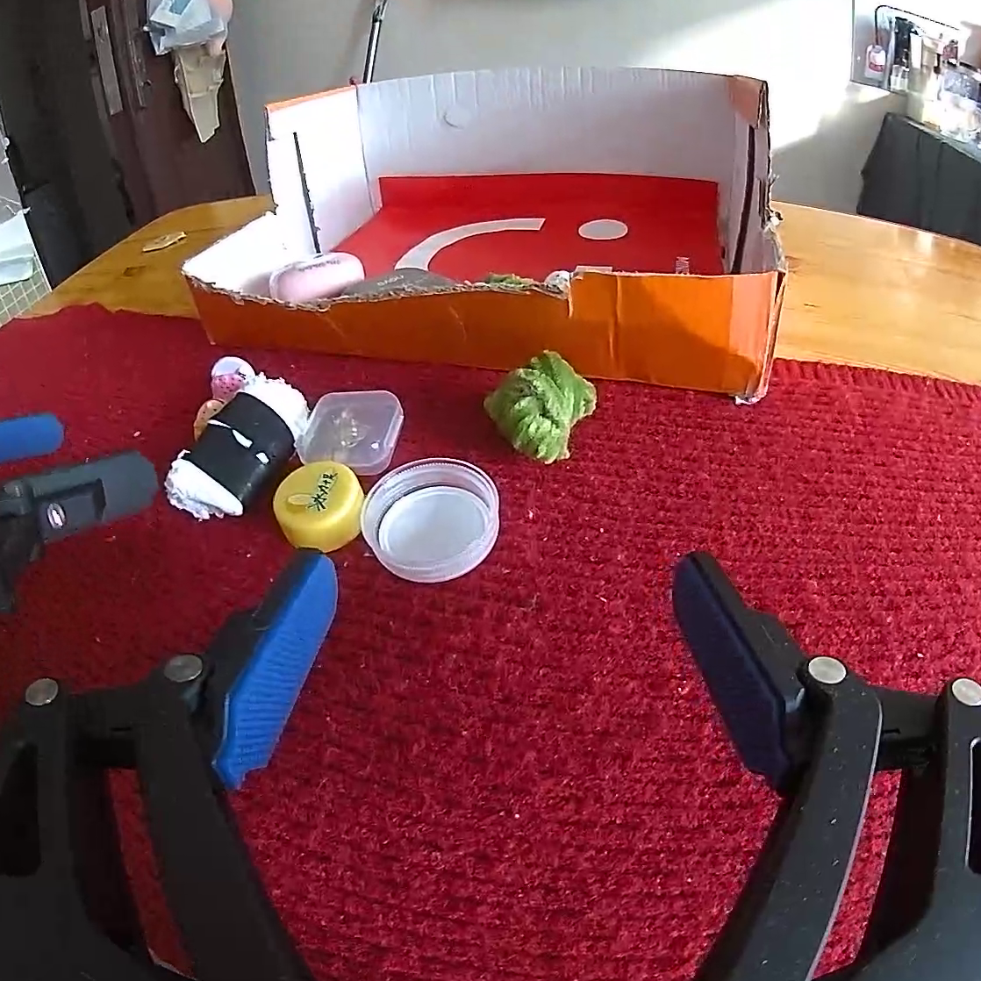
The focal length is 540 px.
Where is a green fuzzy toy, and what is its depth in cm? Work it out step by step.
Pixel: (541, 399)
Edge pixels: (511, 444), (577, 373)
Apparent span = √((577 − 511)² + (444 − 373)²) = 97 px
Real span ≈ 3.3 cm
Distance = focal length × real span / apparent span = 540 × 3.3 / 97 = 18.4 cm
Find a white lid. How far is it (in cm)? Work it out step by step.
Pixel: (434, 514)
Edge pixels: (362, 521), (498, 521)
Apparent span = 498 − 362 = 136 px
Real span ≈ 4.1 cm
Distance = focal length × real span / apparent span = 540 × 4.1 / 136 = 16.3 cm
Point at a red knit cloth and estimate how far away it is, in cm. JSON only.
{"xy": [503, 791], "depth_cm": 10.0}
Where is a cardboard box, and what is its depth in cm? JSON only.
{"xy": [551, 138], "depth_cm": 34.3}
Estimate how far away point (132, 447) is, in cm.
20.6
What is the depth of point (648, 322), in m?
0.18
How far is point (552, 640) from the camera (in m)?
0.13
